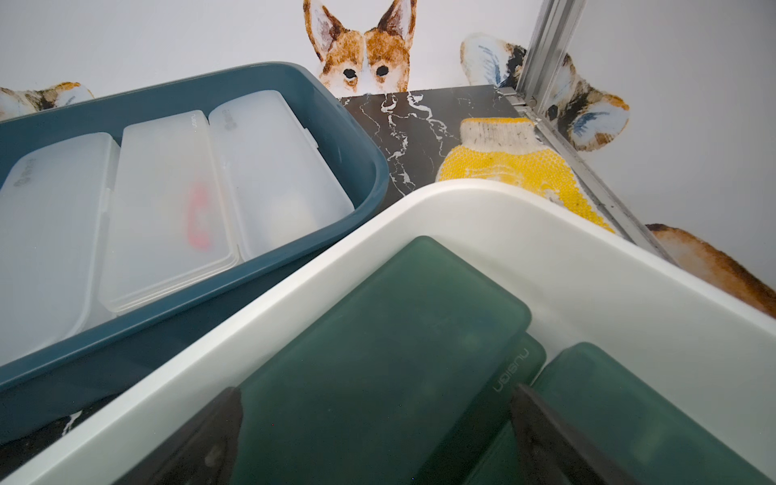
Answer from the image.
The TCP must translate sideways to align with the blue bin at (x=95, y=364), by 126 millimeters to the left.
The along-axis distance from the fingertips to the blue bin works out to 23 millimeters.
